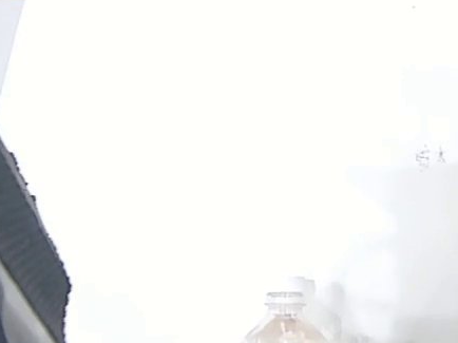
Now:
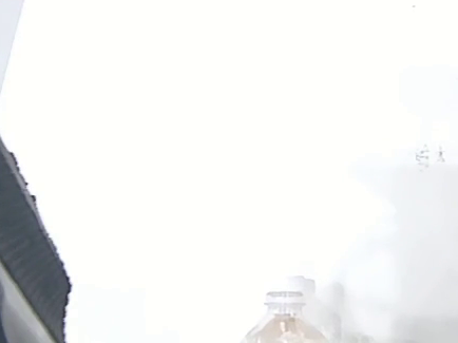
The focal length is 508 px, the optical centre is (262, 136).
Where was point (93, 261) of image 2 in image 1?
[94, 262]
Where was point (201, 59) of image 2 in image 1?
[201, 60]
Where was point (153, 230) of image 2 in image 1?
[153, 231]
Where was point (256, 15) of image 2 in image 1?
[257, 16]
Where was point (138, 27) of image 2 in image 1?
[139, 28]
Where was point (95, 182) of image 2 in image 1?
[96, 182]
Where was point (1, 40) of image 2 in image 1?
[1, 40]
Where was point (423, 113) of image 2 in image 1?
[423, 114]
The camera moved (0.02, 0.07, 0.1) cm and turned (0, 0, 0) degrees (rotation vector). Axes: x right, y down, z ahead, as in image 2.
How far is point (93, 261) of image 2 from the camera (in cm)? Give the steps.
Same point in image 1: (94, 262)
Lens distortion: small
Corrected for the turn = (94, 262) rotated by (0, 0, 0) degrees = (94, 262)
Disparity in x = 94 - 93 = 1 px, too small to triangulate
Depth by eye ≈ 43.5 cm
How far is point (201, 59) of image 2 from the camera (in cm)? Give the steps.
Same point in image 1: (201, 60)
Lens distortion: small
Corrected for the turn = (201, 60) rotated by (0, 0, 0) degrees = (201, 60)
Disparity in y = 60 - 59 = 1 px, too small to triangulate
Depth by eye ≈ 47.2 cm
